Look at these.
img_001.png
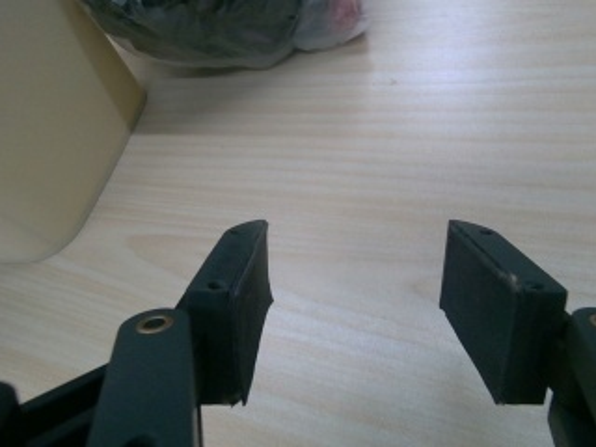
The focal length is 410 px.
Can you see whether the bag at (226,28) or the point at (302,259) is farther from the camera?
The bag at (226,28)
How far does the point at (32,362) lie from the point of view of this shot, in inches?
8 inches
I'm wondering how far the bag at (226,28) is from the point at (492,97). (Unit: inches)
6 inches
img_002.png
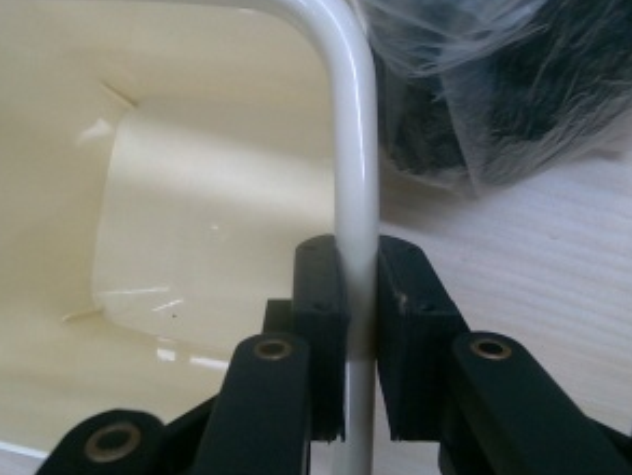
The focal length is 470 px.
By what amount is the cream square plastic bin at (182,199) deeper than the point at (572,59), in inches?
5 inches
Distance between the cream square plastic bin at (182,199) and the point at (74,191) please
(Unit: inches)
2 inches
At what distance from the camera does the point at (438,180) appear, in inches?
8 inches
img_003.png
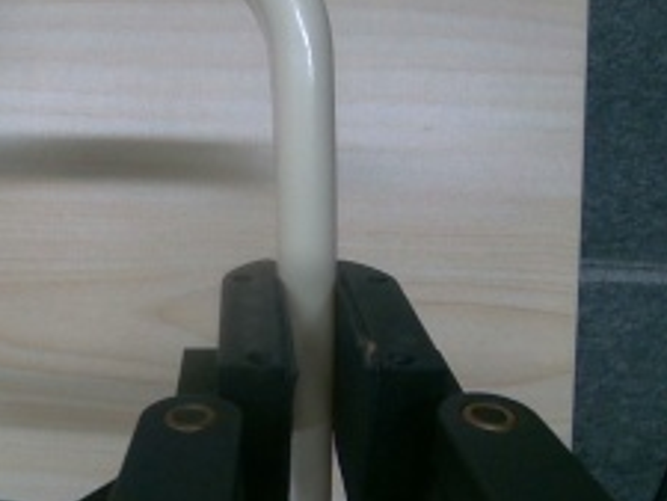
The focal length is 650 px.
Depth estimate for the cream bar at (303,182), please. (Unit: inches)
4 inches
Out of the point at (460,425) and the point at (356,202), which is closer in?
The point at (460,425)
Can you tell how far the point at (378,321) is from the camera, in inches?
3 inches
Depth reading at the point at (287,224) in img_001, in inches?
7 inches
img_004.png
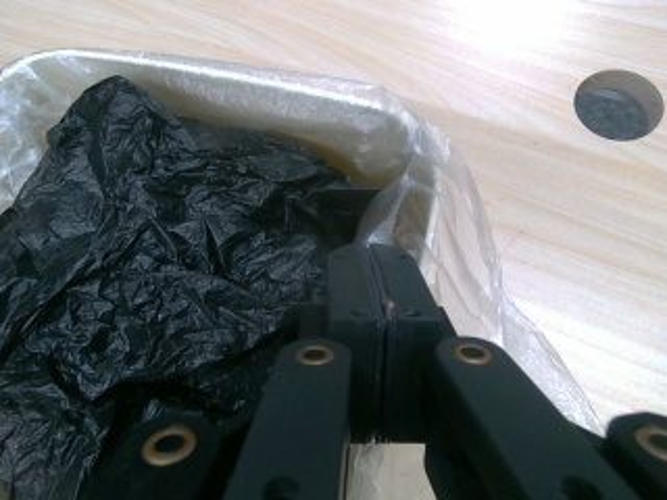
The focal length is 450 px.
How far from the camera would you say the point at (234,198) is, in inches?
5 inches
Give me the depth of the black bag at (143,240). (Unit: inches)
5 inches
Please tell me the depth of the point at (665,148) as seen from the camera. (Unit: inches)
10 inches
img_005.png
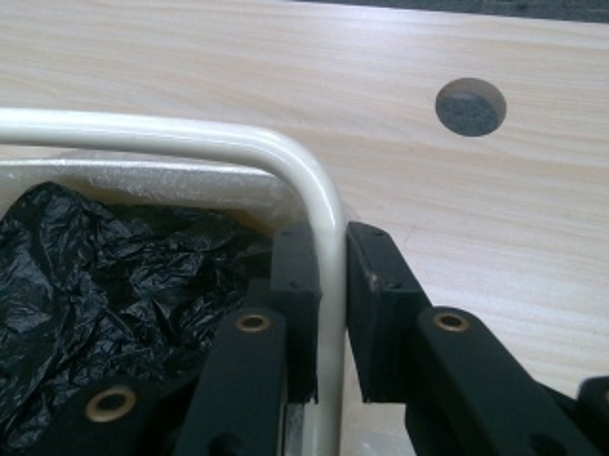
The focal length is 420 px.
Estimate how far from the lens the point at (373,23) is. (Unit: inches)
13 inches
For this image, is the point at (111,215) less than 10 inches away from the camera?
Yes
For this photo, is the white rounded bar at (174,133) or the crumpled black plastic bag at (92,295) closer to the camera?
The white rounded bar
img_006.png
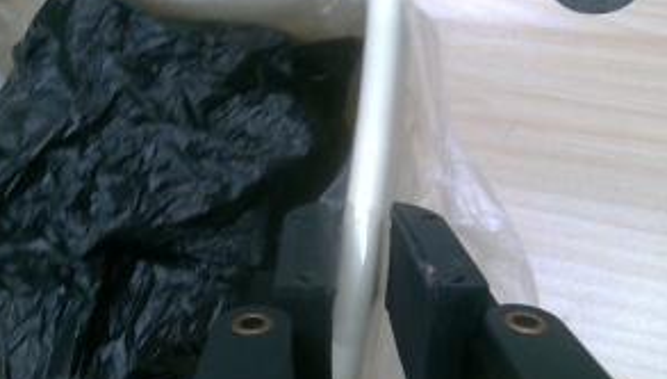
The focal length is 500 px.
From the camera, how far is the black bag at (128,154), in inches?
5 inches
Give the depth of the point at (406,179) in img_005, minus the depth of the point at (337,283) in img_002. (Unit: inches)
8 inches
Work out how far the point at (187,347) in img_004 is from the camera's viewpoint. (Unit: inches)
5 inches
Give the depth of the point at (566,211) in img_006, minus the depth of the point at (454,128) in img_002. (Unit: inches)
3 inches
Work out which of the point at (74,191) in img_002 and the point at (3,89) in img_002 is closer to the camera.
The point at (3,89) in img_002
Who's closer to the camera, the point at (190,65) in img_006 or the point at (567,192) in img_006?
The point at (190,65) in img_006
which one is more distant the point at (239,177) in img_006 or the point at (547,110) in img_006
The point at (547,110) in img_006
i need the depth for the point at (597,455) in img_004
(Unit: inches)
2 inches
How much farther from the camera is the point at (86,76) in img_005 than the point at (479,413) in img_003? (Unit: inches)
10 inches
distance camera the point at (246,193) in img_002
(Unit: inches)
11 inches
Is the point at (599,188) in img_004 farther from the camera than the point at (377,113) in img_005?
No
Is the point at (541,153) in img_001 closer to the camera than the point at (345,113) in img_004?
No
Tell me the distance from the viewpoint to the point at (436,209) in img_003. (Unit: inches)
8 inches
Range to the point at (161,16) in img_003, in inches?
8 inches
